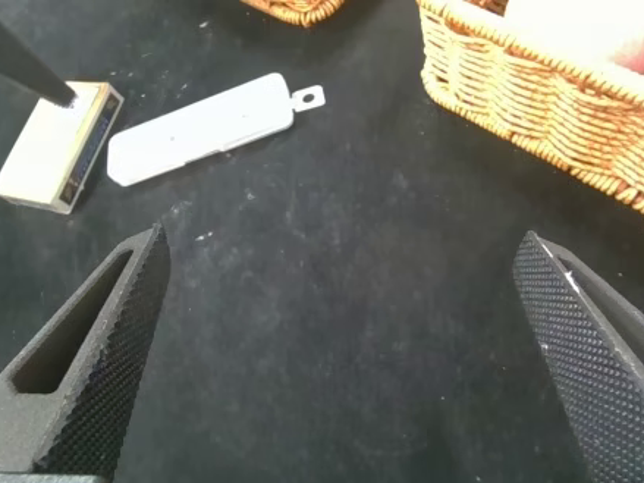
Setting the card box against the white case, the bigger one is the white case.
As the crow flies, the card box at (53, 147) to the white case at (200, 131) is 0.113 meters.
